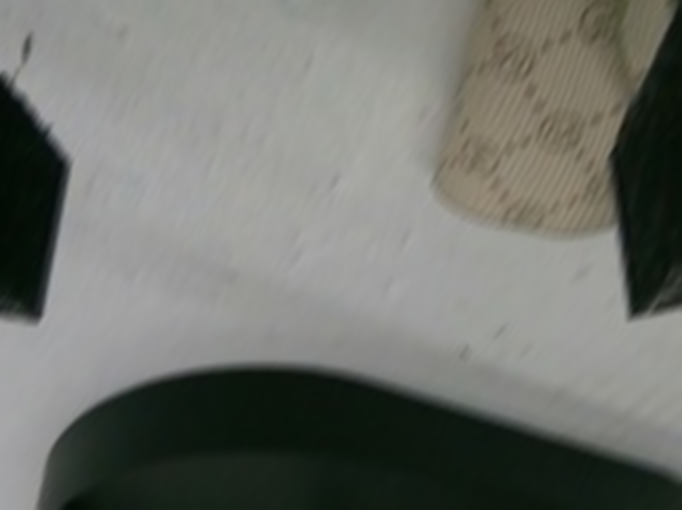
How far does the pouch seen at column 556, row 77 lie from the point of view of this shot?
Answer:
Around 134 millimetres.
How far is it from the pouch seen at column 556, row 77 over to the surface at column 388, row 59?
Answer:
Around 39 millimetres.
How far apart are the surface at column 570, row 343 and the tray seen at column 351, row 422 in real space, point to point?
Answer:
Around 74 millimetres.
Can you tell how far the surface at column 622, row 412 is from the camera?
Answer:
Around 267 millimetres.
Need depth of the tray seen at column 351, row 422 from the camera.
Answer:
Around 230 millimetres.
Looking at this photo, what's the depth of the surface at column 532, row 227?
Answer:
Around 161 millimetres.
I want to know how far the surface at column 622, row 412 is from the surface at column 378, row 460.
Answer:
Around 101 millimetres.
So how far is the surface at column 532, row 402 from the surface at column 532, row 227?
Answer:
Around 116 millimetres.
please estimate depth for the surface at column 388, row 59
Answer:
Around 158 millimetres.
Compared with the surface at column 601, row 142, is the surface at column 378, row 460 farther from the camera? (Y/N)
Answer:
Y.
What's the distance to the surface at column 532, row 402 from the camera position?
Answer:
Around 258 millimetres.
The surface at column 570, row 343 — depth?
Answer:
Around 235 millimetres.
